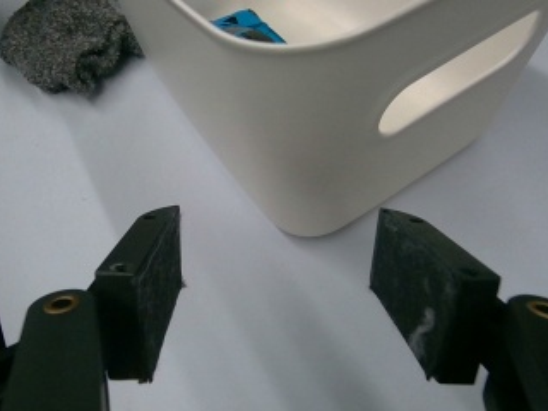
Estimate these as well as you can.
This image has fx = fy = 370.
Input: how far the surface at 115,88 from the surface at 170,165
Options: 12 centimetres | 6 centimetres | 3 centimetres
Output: 12 centimetres
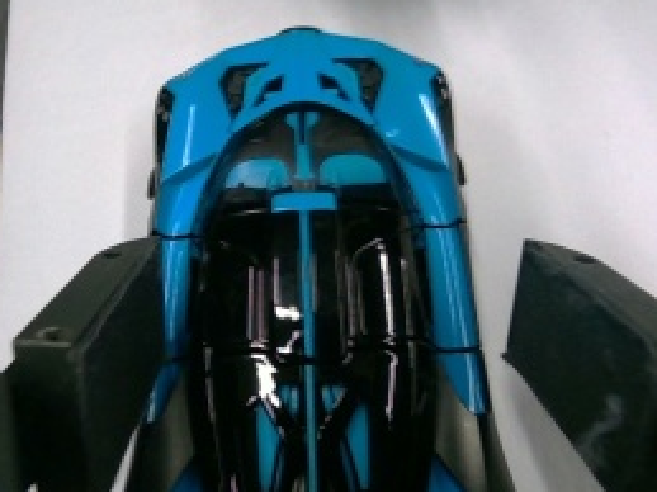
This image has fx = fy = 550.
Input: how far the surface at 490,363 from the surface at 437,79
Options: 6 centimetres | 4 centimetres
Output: 6 centimetres
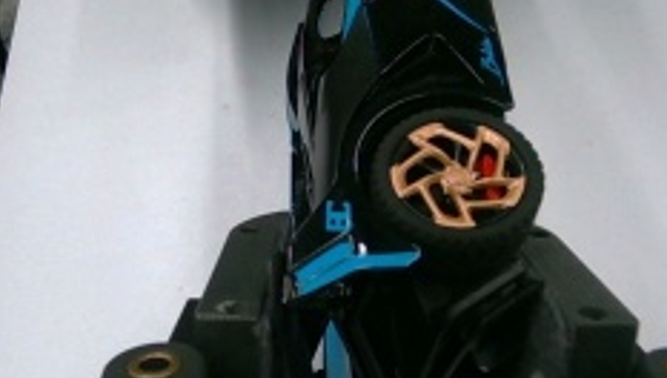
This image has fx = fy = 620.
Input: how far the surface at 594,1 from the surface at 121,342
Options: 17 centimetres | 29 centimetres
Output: 17 centimetres
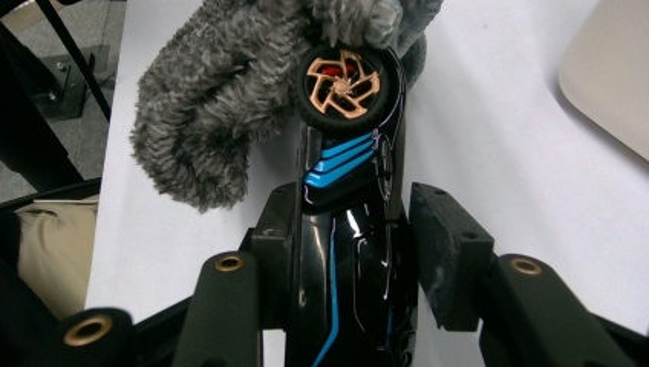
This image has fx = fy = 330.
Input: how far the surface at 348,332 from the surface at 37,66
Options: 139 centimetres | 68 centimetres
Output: 139 centimetres
